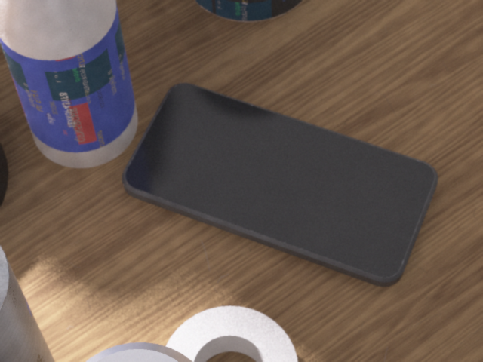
(1) How much distance separates the camera from the spot at pixel column 321, row 118 (centimetres)?
Solution: 56.8
(2) distance from the phone at column 283, row 182 to the spot at pixel column 321, row 118 (centimetres)?
Solution: 4.8
(3) I'd like the distance from the camera to the phone at column 283, row 182. Report lengths in centimetres.
Solution: 54.0
(4) Give me the depth of the spot at pixel column 34, row 77. Report lengths in centimetres.
Solution: 49.2
